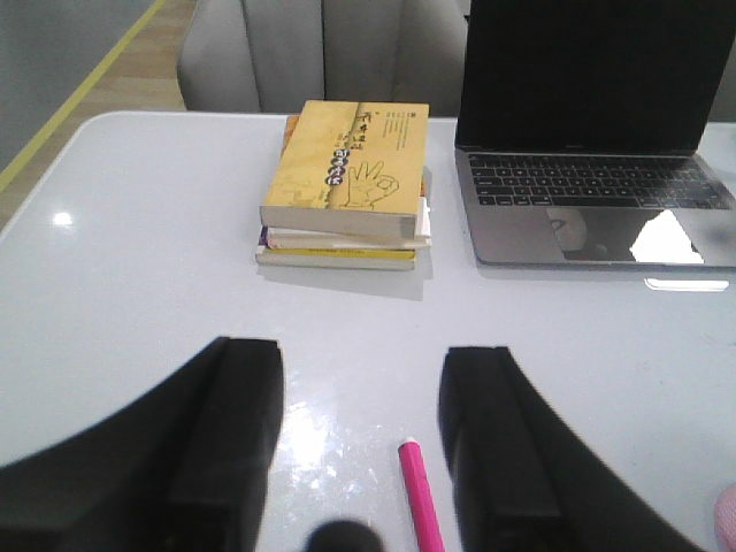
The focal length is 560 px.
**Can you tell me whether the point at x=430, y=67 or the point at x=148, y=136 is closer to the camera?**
The point at x=148, y=136 sits closer.

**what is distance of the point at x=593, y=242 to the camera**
Depth: 57.3 cm.

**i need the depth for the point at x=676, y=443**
Roughly 41.7 cm from the viewpoint.

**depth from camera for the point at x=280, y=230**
It's 53.0 cm away.

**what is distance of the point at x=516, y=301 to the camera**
51.9 cm, roughly.

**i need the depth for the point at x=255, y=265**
The point at x=255, y=265 sits about 54.7 cm away.

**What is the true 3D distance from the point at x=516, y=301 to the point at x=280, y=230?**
The distance is about 23.0 cm.

